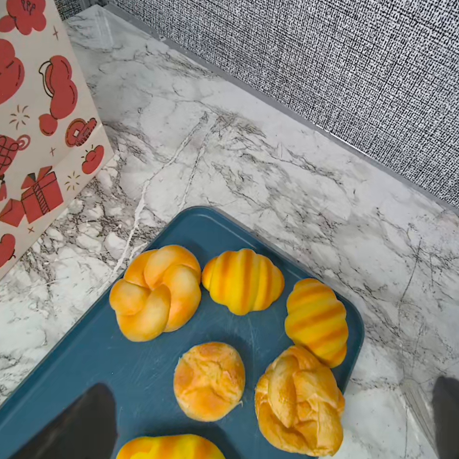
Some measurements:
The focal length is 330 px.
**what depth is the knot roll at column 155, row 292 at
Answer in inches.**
It's 13.5 in away.

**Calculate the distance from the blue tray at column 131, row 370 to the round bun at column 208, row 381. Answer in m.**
I'd say 0.089 m.

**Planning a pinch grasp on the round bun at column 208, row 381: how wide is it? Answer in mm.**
I'd say 67 mm.

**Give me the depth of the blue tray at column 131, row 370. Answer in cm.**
The camera is 33.4 cm from the blue tray at column 131, row 370.

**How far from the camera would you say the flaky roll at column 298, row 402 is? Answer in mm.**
I'd estimate 306 mm.

